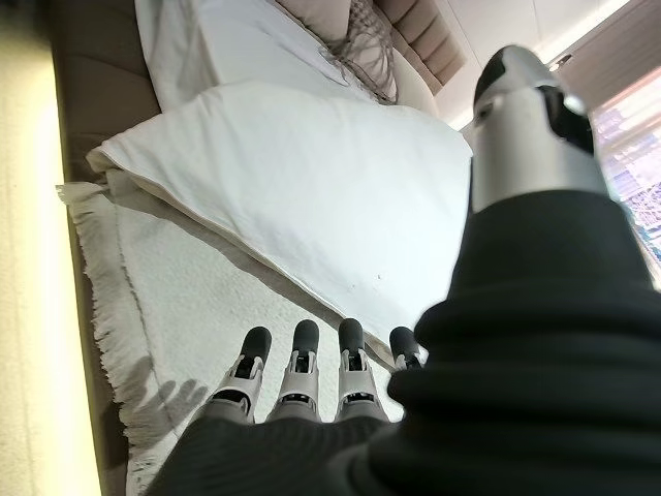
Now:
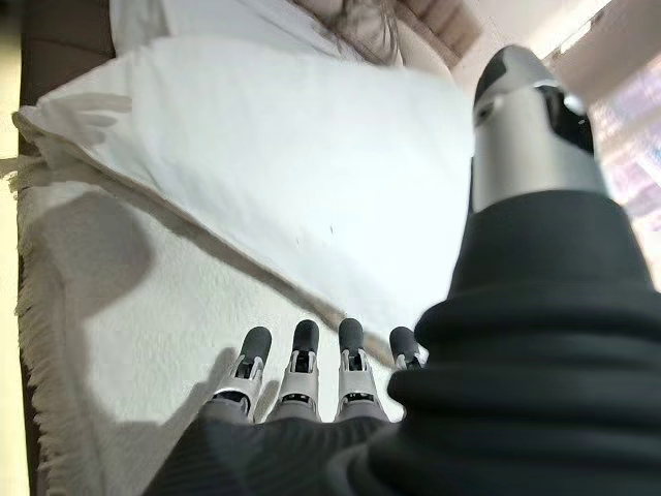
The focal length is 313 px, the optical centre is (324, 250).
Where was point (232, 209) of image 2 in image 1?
[294, 251]
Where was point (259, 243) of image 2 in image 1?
[316, 281]
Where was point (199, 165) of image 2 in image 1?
[265, 210]
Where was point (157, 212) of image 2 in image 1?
[222, 247]
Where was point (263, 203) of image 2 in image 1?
[319, 246]
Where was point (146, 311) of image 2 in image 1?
[221, 337]
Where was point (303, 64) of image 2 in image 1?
[334, 110]
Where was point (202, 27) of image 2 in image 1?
[238, 60]
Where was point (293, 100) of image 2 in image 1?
[332, 148]
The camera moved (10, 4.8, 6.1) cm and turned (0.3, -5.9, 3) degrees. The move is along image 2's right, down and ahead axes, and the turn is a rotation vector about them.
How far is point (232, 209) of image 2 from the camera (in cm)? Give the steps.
Match in image 1: (294, 251)
Lens distortion: small
Corrected for the turn = (294, 251) rotated by (-0.3, 5.9, -3) degrees = (326, 253)
Parallax in x = 326 − 232 = 94 px
Pixels from centre = 326 − 324 = 2 px
Depth = (focal length × move right − pixels from centre × move ahead) / parallax = (313 × 10 − 2 × 6.1) / 94 = (3130 − 12.2) / 94 = 3117.8 / 94 = 33.2 cm
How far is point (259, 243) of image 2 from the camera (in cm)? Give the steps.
Match in image 1: (316, 281)
Lens distortion: small
Corrected for the turn = (316, 281) rotated by (-0.3, 5.9, -3) degrees = (350, 282)
Parallax in x = 350 − 259 = 91 px
Pixels from centre = 350 − 324 = 26 px
Depth = (focal length × move right − pixels from centre × move ahead) / parallax = (313 × 10 − 26 × 6.1) / 91 = (3130 − 158.6) / 91 = 2971.4 / 91 = 32.7 cm
